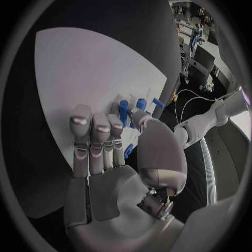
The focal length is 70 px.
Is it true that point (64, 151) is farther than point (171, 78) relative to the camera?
No

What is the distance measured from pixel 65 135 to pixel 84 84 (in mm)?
63

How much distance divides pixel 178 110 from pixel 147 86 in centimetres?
289.4

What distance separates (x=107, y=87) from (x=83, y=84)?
37 millimetres

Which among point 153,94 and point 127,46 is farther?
point 153,94

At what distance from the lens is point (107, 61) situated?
0.241 feet

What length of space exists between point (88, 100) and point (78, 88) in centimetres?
2.0

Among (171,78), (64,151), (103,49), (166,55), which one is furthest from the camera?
(171,78)

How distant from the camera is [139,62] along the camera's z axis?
4.31 inches

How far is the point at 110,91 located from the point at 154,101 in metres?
0.182

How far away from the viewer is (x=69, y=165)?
0.110 meters

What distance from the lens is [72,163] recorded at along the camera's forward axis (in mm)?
114

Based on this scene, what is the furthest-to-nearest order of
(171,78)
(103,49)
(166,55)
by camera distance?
(171,78)
(166,55)
(103,49)

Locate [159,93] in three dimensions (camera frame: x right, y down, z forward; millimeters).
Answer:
(152, -113, 270)

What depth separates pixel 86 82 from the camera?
71 mm

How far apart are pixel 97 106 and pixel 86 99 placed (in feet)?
0.069

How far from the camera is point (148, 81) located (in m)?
0.162

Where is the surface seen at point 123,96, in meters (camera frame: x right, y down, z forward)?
(-0.001, -0.045, 0.129)

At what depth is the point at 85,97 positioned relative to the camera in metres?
0.080

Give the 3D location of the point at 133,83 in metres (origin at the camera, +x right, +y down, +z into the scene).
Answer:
(0.020, -0.068, 0.131)

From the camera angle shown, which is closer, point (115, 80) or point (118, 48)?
point (118, 48)

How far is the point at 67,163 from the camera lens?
10.5 cm

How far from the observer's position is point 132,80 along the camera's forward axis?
0.123 m
